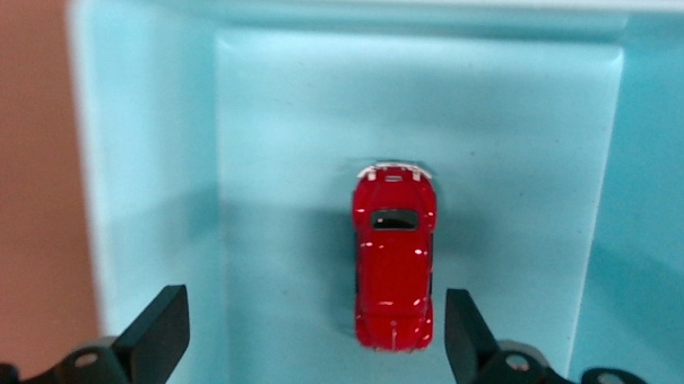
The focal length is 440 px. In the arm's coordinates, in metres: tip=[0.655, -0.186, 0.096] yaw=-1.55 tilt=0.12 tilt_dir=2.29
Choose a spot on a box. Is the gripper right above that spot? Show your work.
Box: at (237, 102)
Going straight down, the gripper lands at: (344, 210)
Gap right in the image ≈ -0.059 m
Gap up in the image ≈ 0.064 m
Image right, in the arm's axes = (cos(yaw), sin(yaw)) = (cos(-1.55), sin(-1.55)) = (0.021, -1.000)
Image up, in the arm's axes = (-sin(yaw), cos(yaw)) = (1.000, 0.021)
Move = gap right × image right + gap up × image up = -0.059 × (0.021, -1.000) + 0.064 × (1.000, 0.021) = (0.063, 0.060) m
Target = tip + move = (0.655, -0.186) + (0.063, 0.060) = (0.718, -0.126) m
Length of the move = √(0.063² + 0.060²) = 0.087 m
Lined up (within 0.02 m)? 0.087 ≥ 0.02, so no
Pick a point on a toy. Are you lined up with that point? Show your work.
Toy: at (394, 200)
Going straight down, the gripper lands at: (344, 210)
Gap right in the image ≈ 0.028 m
Gap up in the image ≈ 0.016 m
Image right, in the arm's axes = (cos(yaw), sin(yaw)) = (cos(-1.55), sin(-1.55)) = (0.021, -1.000)
Image up, in the arm's axes = (-sin(yaw), cos(yaw)) = (1.000, 0.021)
Move = gap right × image right + gap up × image up = 0.028 × (0.021, -1.000) + 0.016 × (1.000, 0.021) = (0.017, -0.028) m
Target = tip + move = (0.655, -0.186) + (0.017, -0.028) = (0.672, -0.214) m
Length of the move = √(0.017² + (-0.028)²) = 0.033 m
Lined up (within 0.02 m)? 0.033 ≥ 0.02, so no
